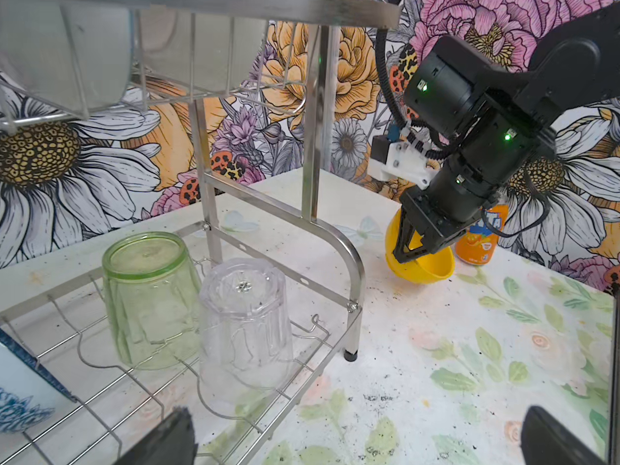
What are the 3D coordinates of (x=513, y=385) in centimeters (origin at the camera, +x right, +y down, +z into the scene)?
(24.2, 17.0, 36.0)

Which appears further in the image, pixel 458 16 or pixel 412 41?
pixel 412 41

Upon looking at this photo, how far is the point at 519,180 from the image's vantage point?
1.975ft

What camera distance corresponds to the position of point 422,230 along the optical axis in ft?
1.095

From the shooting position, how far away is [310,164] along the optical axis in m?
0.314

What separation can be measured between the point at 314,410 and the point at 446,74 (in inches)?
12.91

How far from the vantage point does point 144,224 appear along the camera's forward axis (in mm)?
620

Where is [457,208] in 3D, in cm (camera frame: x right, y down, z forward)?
(15.2, -2.3, 32.2)

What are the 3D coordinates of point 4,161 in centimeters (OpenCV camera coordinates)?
(-38.8, -8.5, 50.0)

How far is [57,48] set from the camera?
0.131 meters

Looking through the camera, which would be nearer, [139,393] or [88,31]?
[88,31]

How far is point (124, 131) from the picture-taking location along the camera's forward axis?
1.918 feet

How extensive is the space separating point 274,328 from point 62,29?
0.689 ft

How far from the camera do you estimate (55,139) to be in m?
0.527

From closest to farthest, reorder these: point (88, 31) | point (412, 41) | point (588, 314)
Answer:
point (88, 31)
point (588, 314)
point (412, 41)

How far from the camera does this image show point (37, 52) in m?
0.130

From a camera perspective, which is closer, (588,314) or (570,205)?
(588,314)

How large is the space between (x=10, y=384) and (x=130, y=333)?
0.080 m

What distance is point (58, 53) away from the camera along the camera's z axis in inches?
5.22

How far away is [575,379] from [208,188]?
0.506 meters

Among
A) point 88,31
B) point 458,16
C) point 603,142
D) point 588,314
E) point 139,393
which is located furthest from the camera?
point 458,16

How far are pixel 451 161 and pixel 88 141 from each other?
0.525m

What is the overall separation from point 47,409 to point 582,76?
435 millimetres
